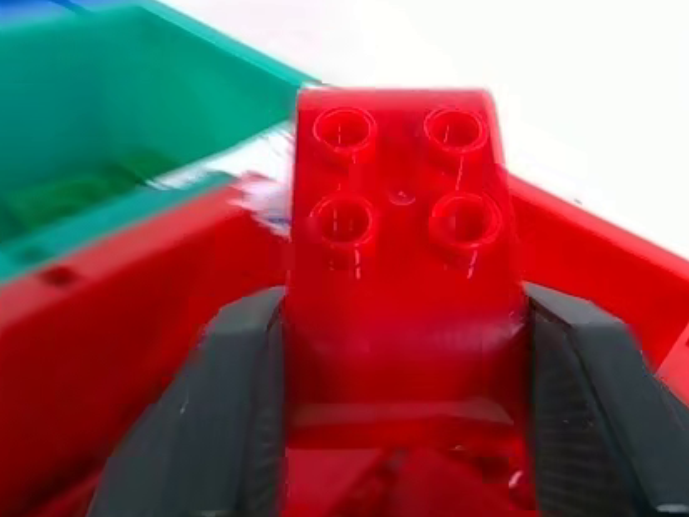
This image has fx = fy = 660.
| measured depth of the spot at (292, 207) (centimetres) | 9.4 |
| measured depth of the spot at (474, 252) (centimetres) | 8.7 |
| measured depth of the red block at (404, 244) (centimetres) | 9.1 |
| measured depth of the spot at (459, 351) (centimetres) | 8.5 |
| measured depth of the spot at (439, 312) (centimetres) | 8.6 |
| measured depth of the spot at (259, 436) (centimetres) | 6.7 |
